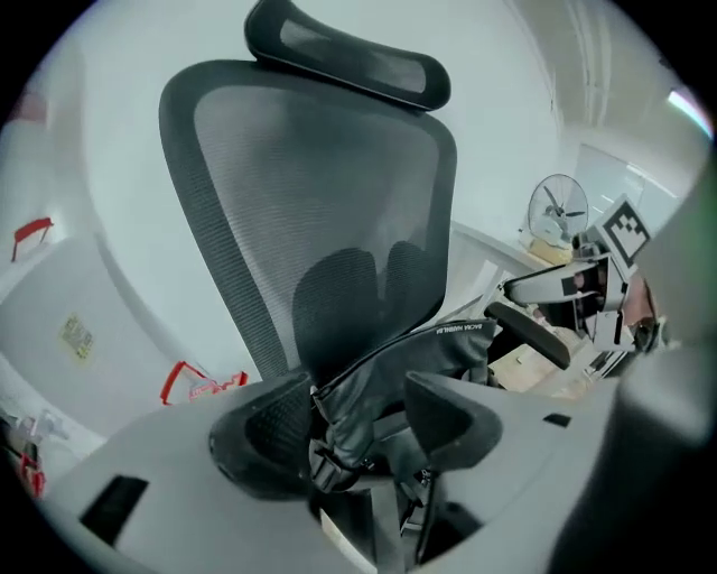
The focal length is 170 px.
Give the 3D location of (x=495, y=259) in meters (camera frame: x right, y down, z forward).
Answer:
(0.412, -0.084, 0.419)

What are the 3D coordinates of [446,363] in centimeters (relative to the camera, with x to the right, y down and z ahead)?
(12.5, 10.7, 21.0)

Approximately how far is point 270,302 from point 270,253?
0.206 ft

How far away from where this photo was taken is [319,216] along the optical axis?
0.738 ft

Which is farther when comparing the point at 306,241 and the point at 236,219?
the point at 306,241

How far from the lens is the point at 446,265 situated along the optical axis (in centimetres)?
41.1

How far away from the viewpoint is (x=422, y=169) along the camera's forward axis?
0.990 feet

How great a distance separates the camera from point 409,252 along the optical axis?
0.331 metres

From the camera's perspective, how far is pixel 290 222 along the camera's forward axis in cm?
20.7

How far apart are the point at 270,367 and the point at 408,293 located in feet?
0.943

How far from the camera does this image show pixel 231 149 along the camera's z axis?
0.140 m

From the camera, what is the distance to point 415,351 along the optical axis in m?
0.186

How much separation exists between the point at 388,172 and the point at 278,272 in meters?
0.248

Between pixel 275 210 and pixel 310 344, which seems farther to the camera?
pixel 310 344

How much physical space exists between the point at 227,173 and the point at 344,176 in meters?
0.158

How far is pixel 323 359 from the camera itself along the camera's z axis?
264 mm

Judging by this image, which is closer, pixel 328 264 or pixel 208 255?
pixel 208 255

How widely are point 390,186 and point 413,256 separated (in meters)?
0.145

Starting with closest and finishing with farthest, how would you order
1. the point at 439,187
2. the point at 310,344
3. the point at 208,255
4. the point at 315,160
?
the point at 208,255, the point at 315,160, the point at 310,344, the point at 439,187

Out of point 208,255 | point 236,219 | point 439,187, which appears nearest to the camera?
point 208,255

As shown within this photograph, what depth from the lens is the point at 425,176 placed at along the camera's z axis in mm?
310

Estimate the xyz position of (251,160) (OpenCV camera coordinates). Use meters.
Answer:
(-0.130, -0.156, 0.159)

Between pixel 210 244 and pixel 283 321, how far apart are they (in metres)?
0.132
